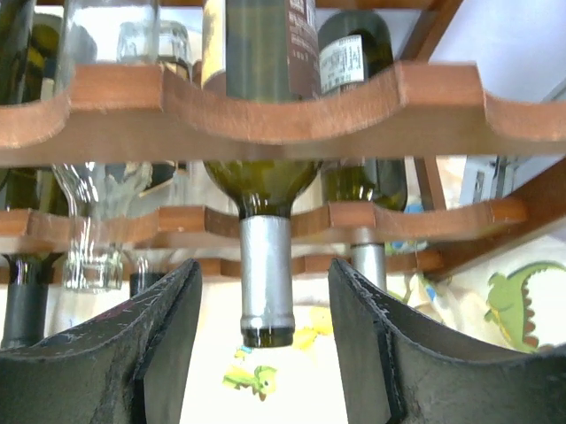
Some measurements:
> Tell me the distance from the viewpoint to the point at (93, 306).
Estimated at 0.33m.
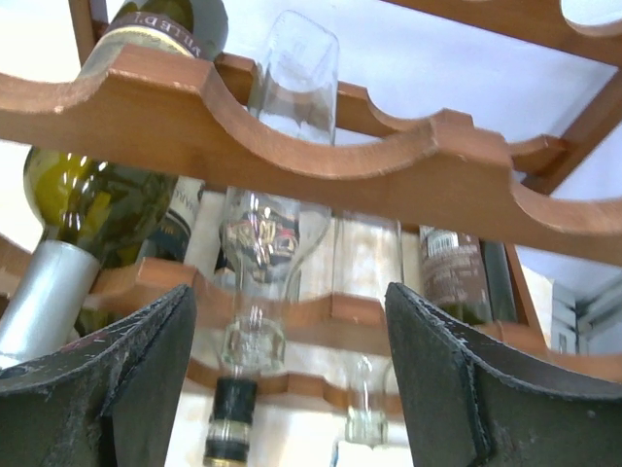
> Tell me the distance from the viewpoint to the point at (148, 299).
Estimated at 0.20m.
